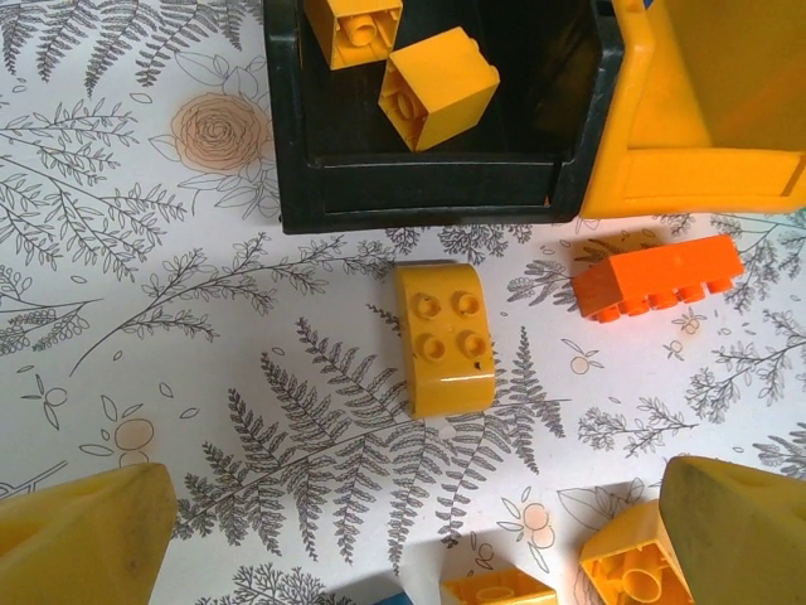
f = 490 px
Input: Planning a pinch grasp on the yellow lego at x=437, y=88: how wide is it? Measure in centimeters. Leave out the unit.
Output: 4.9
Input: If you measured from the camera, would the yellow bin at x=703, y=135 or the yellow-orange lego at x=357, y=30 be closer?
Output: yellow-orange lego
